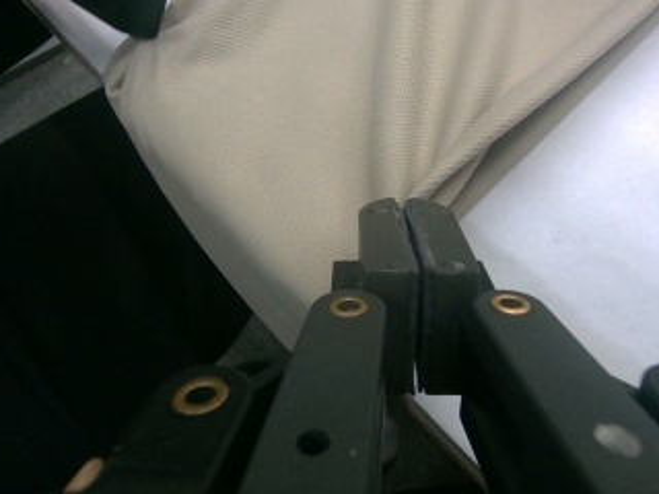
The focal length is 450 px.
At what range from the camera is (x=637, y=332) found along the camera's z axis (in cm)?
10.5

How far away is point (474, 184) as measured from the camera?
0.406 feet

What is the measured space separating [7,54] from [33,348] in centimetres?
127.7

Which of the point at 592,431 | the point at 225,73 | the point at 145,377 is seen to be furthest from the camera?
the point at 145,377

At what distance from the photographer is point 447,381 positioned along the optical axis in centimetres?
8.1

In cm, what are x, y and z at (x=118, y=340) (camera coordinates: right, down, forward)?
(-12.1, 5.4, 26.9)

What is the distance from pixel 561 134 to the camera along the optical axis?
0.440ft

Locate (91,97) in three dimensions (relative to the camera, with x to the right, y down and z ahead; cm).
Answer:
(-17.5, -11.1, 34.7)

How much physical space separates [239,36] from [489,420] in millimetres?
154

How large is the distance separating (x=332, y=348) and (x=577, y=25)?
0.475 feet

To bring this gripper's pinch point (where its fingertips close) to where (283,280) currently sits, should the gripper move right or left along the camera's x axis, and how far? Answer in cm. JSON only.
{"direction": "left", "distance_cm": 3.1}

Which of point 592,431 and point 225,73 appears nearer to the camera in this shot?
point 592,431

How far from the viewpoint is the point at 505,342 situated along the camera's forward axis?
0.062 meters

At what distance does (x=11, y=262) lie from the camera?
27.8 cm

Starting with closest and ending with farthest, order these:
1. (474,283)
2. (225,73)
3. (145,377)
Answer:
(474,283), (225,73), (145,377)

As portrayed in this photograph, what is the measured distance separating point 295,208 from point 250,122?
3.8 cm

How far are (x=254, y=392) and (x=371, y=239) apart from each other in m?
0.039

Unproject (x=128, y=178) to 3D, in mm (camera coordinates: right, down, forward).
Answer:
(-129, -45, 303)

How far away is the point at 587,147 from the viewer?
0.131 meters

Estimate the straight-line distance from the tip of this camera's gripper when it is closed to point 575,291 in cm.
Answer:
4.6

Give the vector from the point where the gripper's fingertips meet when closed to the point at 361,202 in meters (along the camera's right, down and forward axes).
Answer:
(-0.010, -0.018, 0.010)

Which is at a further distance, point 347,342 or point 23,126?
point 23,126

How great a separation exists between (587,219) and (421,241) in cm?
6.5

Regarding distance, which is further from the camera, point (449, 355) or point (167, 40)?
point (167, 40)

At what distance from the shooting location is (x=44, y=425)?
0.240m

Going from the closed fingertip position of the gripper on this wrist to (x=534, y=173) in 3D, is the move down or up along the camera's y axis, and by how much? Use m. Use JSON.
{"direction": "up", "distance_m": 0.029}

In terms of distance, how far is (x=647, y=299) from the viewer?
10.8 cm
